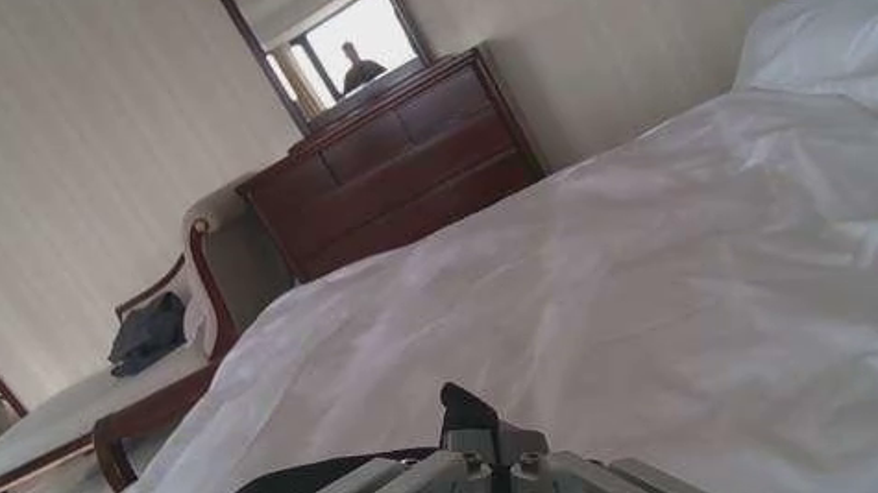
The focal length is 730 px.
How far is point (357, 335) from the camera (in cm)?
105.7
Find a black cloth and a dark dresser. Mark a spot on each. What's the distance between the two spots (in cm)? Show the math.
Black cloth: at (150, 335), depth ≈ 317.2 cm
Dark dresser: at (433, 150), depth ≈ 285.8 cm
Difference across the image ≈ 146.3 cm
Depth difference = 317.2 − 285.8 = 31.4 cm
Straight-line distance = √(difference across the image² + depth difference²) = √(146.3² + 31.4²) = 149.6 cm
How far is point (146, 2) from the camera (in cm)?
321.9
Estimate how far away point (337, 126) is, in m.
2.87
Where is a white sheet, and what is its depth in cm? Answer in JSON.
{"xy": [782, 300], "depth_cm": 56.6}
